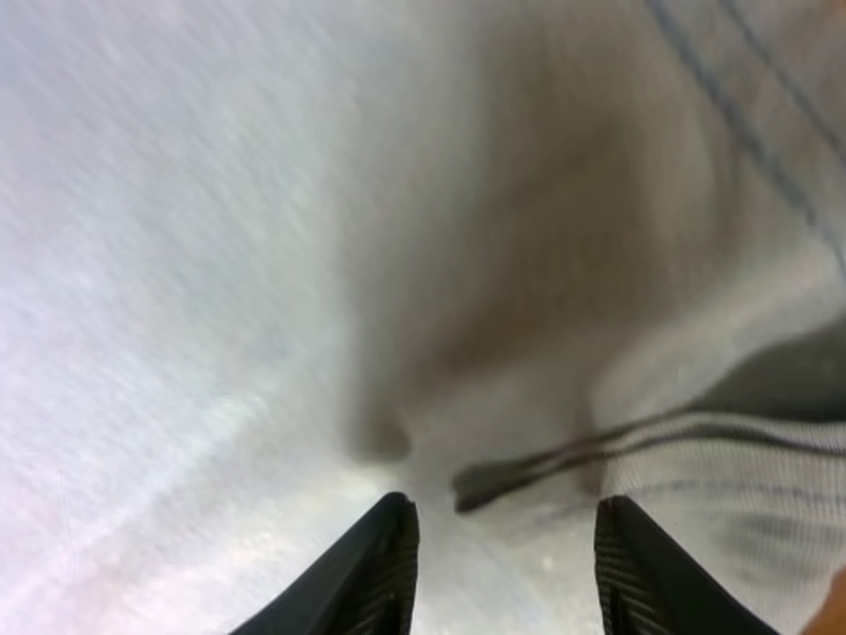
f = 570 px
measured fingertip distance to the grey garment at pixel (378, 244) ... 0.050 m
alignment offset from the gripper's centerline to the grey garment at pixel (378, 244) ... 0.020 m to the left, 0.044 m up
